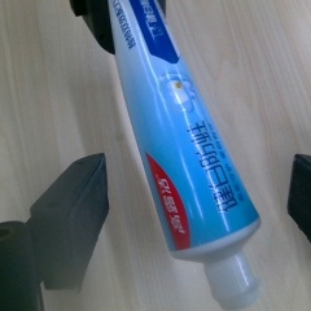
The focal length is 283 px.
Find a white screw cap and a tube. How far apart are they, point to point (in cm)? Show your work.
White screw cap: at (236, 280), depth ≈ 9.2 cm
Tube: at (191, 161), depth ≈ 9.3 cm
Gap in the image plane ≈ 4.2 cm
Depth gap = 9.3 - 9.2 = 0.1 cm
Straight-line distance = √(gap in the image plane² + depth gap²) = √(4.2² + 0.1²) = 4.2 cm
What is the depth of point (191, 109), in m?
0.098
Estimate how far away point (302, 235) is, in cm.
20.9
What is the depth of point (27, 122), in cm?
19.2
